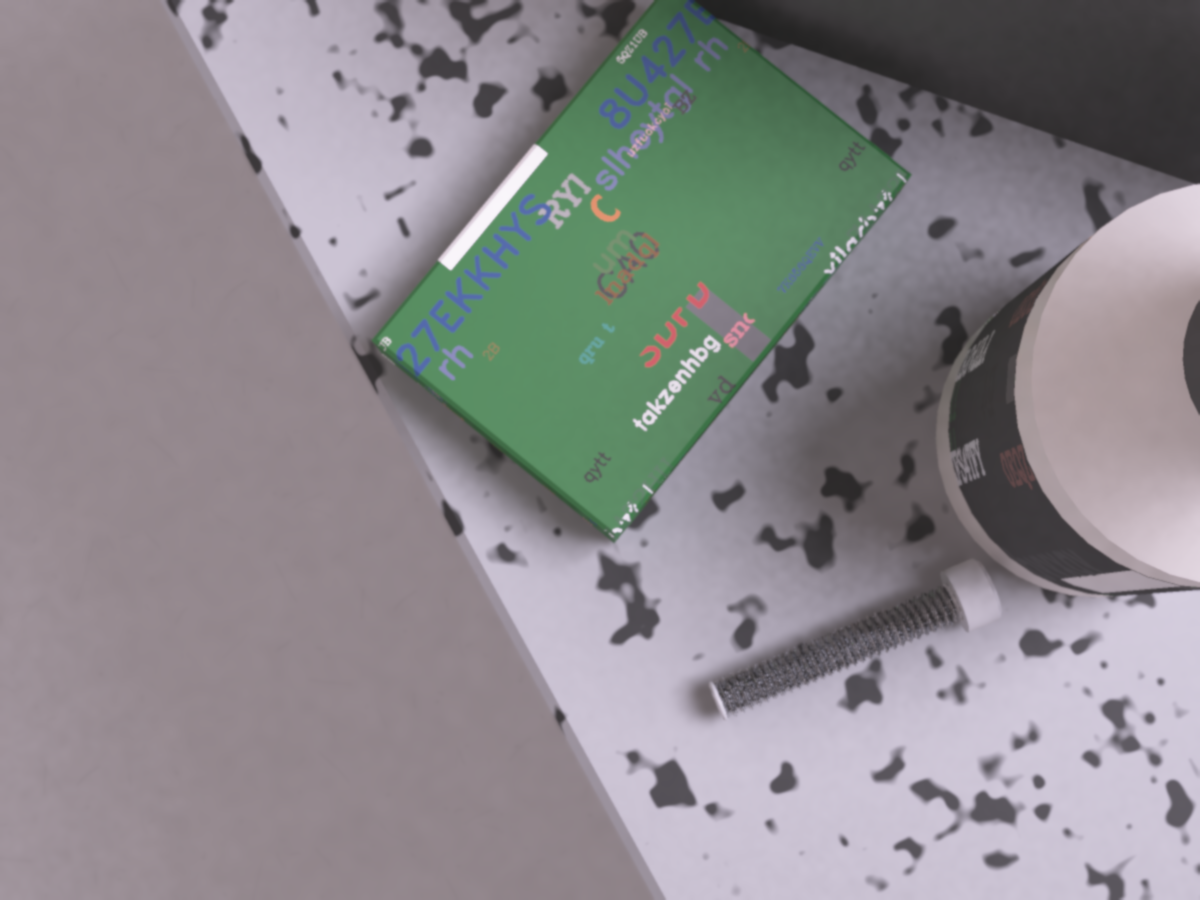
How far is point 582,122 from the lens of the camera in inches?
15.34

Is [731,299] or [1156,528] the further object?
[731,299]

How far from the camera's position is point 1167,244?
0.308 m

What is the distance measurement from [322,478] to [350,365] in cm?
6.3

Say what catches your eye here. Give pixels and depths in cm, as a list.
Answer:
- box (641, 262): 38.7 cm

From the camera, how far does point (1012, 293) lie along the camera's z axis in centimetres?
40.9

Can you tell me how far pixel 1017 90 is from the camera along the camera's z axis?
0.393m

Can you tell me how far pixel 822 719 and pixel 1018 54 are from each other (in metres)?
0.127

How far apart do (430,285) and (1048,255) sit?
0.391 feet

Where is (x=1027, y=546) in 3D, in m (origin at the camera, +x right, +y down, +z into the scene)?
(0.074, 0.017, 0.368)

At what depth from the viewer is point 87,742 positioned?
1140 millimetres

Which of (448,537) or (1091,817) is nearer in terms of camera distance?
(1091,817)

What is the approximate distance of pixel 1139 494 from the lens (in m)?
0.307

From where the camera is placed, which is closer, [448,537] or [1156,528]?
[1156,528]

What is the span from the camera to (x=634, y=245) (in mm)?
388

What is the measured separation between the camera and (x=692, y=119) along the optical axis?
39.0 cm

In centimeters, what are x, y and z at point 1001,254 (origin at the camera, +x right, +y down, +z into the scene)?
(7.7, -3.8, 41.0)

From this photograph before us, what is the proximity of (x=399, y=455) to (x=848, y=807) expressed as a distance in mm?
771
